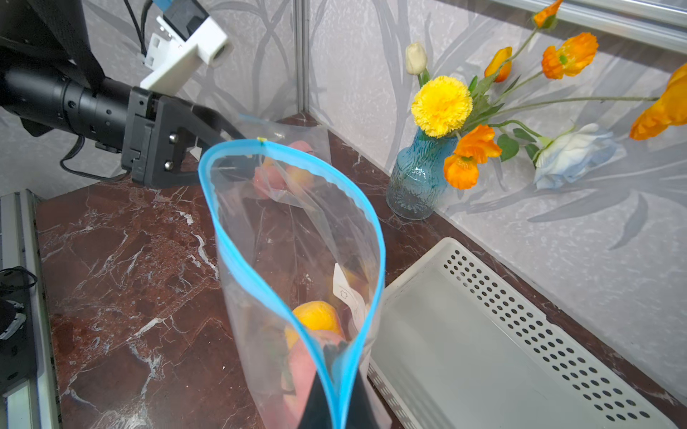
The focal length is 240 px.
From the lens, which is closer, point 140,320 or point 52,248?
point 140,320

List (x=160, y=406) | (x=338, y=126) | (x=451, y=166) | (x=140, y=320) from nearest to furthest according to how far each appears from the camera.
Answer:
1. (x=451, y=166)
2. (x=160, y=406)
3. (x=140, y=320)
4. (x=338, y=126)

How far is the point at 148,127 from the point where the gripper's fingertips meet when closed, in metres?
0.207

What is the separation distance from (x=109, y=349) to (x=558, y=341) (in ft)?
2.196

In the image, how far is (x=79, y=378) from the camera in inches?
13.22

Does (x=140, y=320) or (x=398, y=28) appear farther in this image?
(x=398, y=28)

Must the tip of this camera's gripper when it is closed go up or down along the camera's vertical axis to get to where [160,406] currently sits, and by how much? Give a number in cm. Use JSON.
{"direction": "down", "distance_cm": 19.0}

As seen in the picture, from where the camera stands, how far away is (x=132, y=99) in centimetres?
19.0

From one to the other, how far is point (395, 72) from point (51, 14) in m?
0.552

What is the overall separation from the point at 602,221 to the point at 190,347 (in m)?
0.690

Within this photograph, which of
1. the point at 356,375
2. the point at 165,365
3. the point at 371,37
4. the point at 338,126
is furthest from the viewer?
the point at 338,126

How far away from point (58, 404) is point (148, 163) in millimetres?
373

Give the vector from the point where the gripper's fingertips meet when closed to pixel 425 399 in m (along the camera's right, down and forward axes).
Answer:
(0.133, 0.202, 0.259)

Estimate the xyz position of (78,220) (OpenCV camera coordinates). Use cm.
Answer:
(-52.6, 0.8, 49.3)

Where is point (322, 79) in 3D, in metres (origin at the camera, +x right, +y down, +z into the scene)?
(-0.041, -0.396, 0.752)

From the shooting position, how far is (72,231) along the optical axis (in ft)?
1.558

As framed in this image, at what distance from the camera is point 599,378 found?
0.333 m

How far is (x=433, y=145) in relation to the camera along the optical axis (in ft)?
1.495

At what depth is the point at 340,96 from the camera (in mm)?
724

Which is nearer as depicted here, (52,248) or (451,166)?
(451,166)

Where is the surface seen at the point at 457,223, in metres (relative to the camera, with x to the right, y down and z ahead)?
(0.305, 0.018, 0.599)

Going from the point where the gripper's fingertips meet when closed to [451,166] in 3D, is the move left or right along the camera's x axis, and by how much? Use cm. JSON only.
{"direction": "right", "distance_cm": 14.5}

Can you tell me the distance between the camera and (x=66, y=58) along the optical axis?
0.195 meters

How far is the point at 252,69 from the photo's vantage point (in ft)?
2.285

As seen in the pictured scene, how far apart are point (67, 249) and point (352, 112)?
0.706 m

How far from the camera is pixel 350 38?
24.12 inches

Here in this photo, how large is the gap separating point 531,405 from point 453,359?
11.6 centimetres
